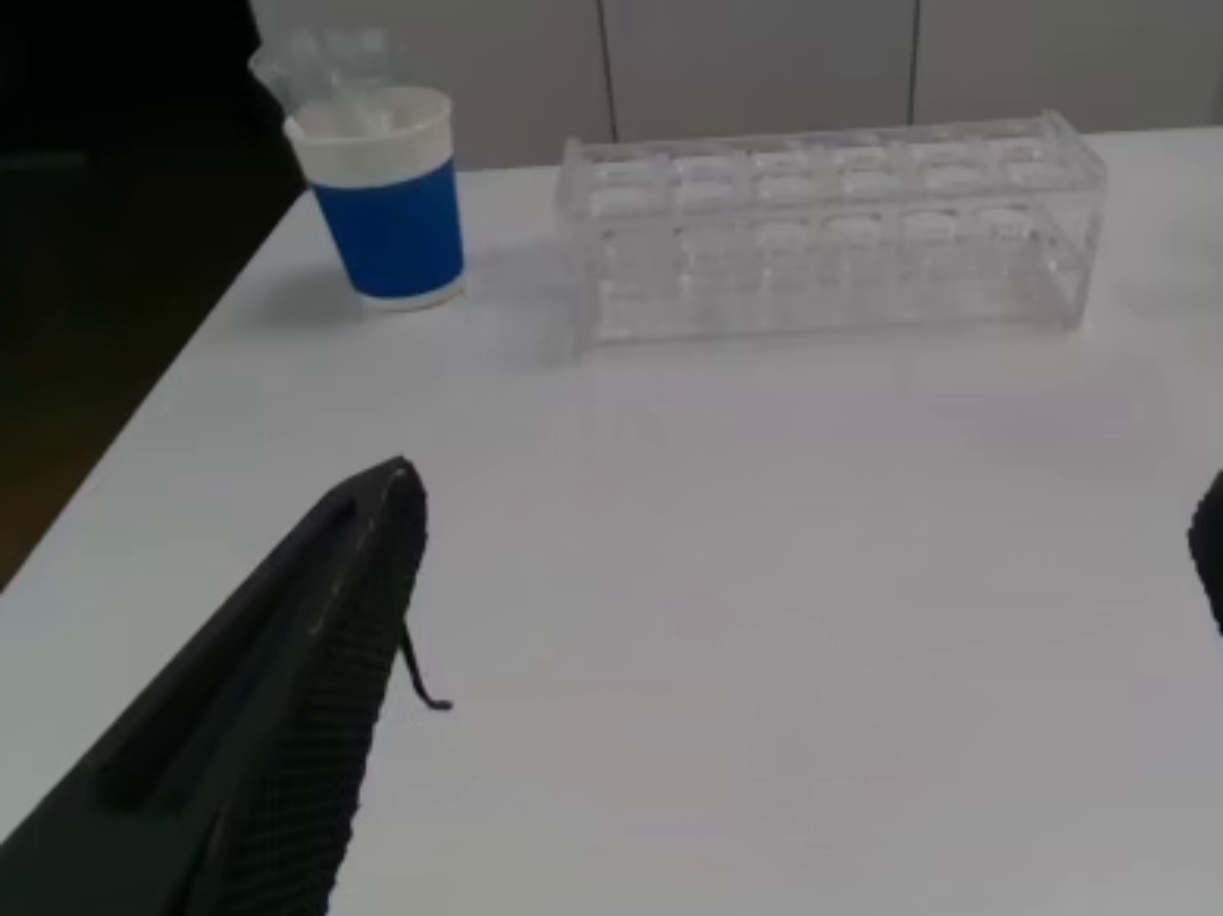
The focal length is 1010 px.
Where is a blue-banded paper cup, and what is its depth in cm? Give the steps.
Position in the image: (380, 173)
Edges: (367, 99), (382, 308)
Span in pixels = √((382 - 367)² + (308 - 99)²) = 210 px
Real span ≈ 9.8 cm
Depth = focal length · real span / span in pixels = 1010 · 9.8 / 210 = 47.1 cm
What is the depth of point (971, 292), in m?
0.47
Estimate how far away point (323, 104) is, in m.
0.46
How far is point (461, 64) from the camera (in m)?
1.24
